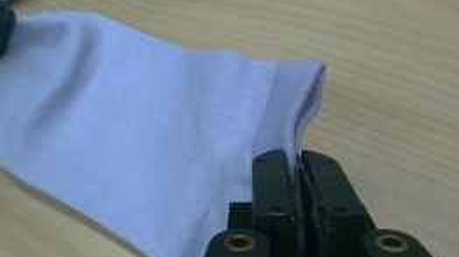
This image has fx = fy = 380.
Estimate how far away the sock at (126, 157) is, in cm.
17.8
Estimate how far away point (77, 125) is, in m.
0.174
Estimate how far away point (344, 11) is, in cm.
20.7
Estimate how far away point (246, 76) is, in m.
0.142
